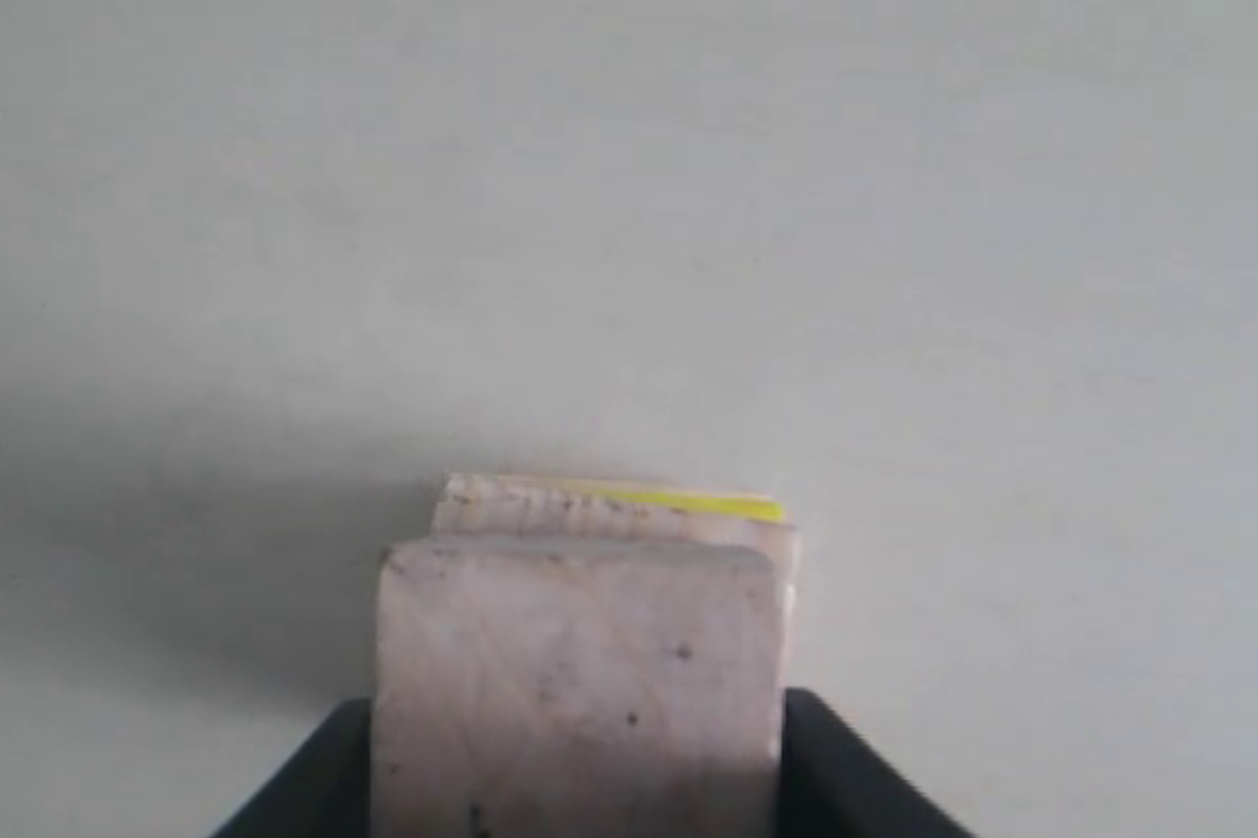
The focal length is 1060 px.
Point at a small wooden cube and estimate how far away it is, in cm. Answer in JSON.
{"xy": [577, 709], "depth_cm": 10.0}
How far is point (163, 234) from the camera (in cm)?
35.0
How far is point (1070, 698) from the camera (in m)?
0.324
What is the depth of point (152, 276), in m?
0.350
